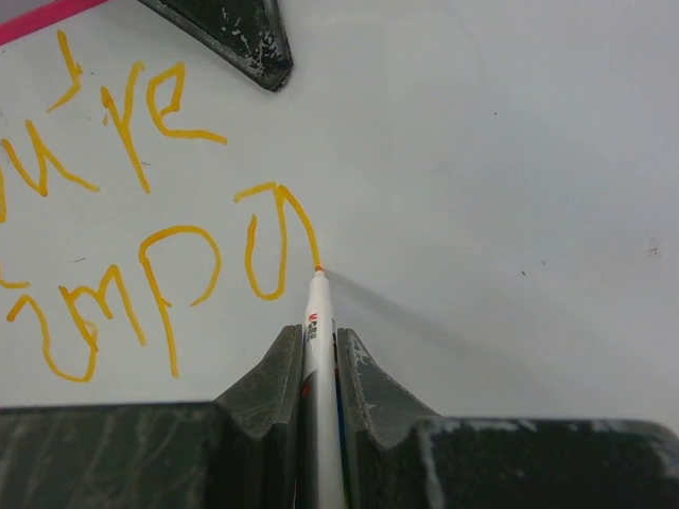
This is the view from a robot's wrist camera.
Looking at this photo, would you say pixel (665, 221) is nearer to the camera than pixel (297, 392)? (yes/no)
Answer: no
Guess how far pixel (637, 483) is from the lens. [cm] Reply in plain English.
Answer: About 3.3 cm from the camera.
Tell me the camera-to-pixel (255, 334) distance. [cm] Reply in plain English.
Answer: Its depth is about 19.5 cm.
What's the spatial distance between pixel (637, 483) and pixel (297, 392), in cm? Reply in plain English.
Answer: Somewhere around 6.9 cm.
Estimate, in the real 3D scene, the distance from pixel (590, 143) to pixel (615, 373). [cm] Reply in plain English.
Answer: My estimate is 10.1 cm.
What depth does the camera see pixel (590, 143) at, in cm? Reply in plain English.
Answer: Roughly 16.3 cm from the viewpoint.
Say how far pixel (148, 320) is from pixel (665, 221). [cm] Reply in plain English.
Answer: It's about 20.8 cm.
